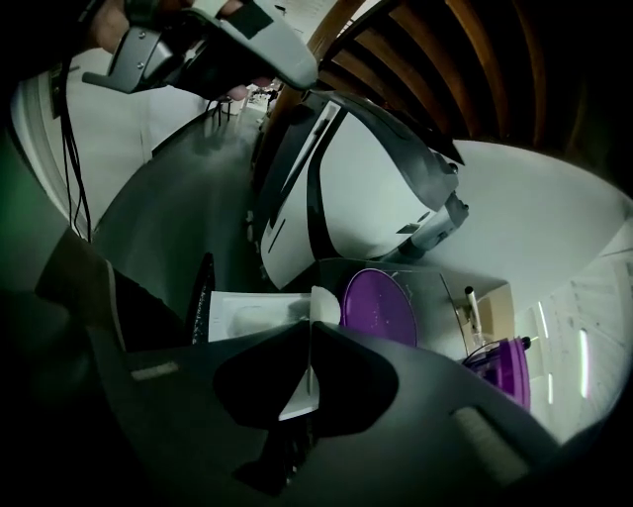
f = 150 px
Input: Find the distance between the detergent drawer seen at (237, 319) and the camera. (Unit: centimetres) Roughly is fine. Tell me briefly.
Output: Along the camera's viewing axis, the detergent drawer seen at (237, 319) is 15 centimetres out.
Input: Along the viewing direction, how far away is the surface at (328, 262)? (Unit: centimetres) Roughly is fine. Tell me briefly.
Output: The camera sees the surface at (328, 262) at a depth of 21 centimetres.
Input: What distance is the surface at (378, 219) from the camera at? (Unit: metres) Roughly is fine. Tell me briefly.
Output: Relative to the camera, the surface at (378, 219) sits at a depth of 0.38 metres.
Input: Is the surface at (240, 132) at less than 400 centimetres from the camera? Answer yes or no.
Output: yes
